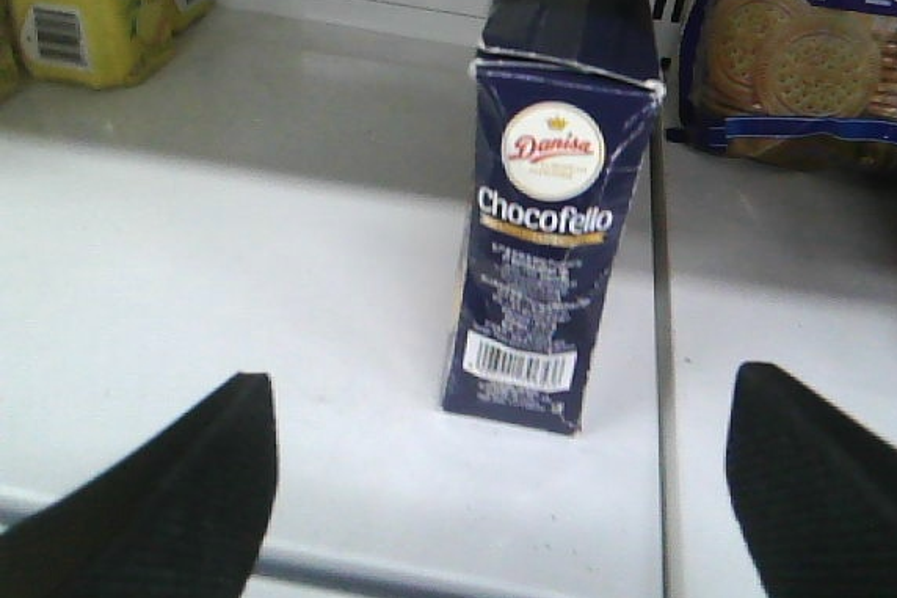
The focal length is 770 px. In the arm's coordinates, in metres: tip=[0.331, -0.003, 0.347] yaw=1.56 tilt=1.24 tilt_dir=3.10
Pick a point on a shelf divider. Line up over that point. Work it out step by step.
Shelf divider: pixel (662, 352)
Where the gripper would land: below the image
Offset right in the image ≈ 0.071 m
Offset up in the image ≈ 0.112 m
Image right, in the arm's axes = (cos(yaw), sin(yaw)) = (cos(1.56), sin(1.56)) = (0.011, 1.000)
Image up, in the arm's axes = (-sin(yaw), cos(yaw)) = (-1.000, 0.011)
Move = offset right × image right + offset up × image up = 0.071 × (0.011, 1.000) + 0.112 × (-1.000, 0.011) = (-0.111, 0.072) m
Goal = tip + move = (0.331, -0.003) + (-0.111, 0.072) = (0.220, 0.069) m
Length of the move = √((-0.111)² + 0.072²) = 0.132 m
Lined up to begin with (within 0.02 m)? 0.132 ≥ 0.02, so no
